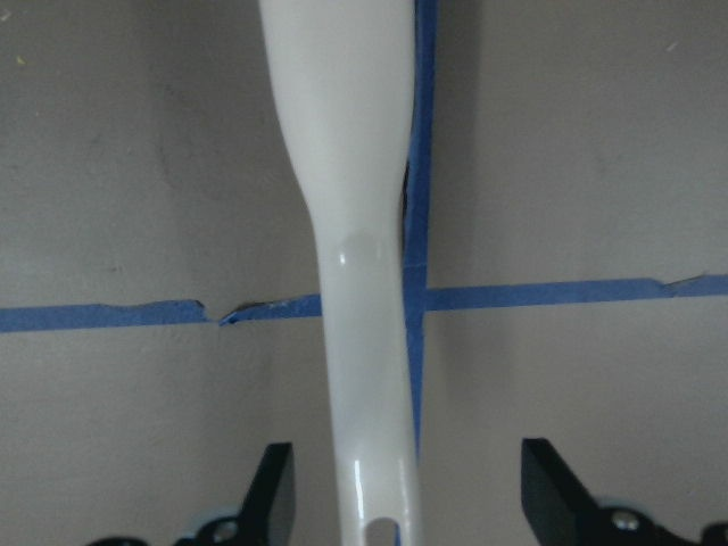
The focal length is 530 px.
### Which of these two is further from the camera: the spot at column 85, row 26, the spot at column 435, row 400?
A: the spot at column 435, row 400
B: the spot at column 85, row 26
A

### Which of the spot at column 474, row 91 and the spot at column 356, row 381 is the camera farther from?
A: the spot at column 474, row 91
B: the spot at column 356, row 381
A

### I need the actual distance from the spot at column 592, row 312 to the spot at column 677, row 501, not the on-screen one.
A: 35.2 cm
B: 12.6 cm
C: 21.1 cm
B

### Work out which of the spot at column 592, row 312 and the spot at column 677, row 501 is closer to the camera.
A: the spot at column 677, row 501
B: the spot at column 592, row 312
B

